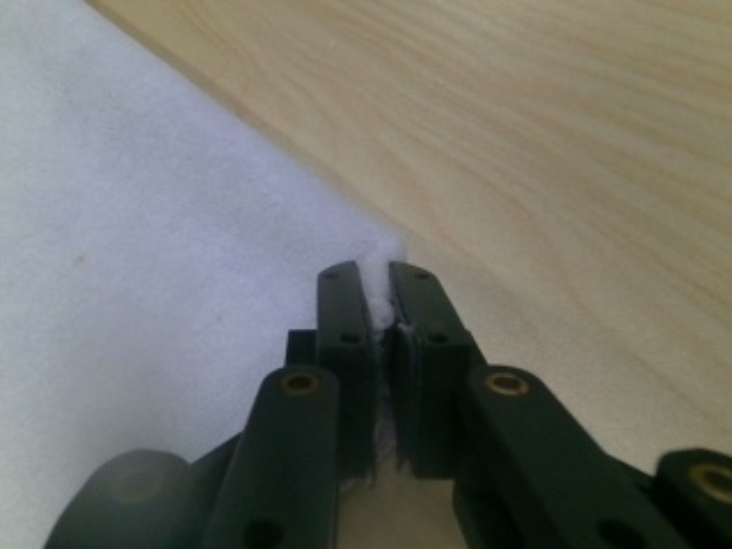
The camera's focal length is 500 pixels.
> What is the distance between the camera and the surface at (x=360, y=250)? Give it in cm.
11.2 centimetres.
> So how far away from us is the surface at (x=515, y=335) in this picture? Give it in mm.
110 millimetres.
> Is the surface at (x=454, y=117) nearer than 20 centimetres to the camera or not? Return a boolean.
True
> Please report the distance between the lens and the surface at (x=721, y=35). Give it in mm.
131 millimetres.
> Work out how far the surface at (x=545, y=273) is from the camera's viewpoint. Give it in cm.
11.4 centimetres.
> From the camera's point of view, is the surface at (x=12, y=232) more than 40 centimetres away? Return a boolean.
False
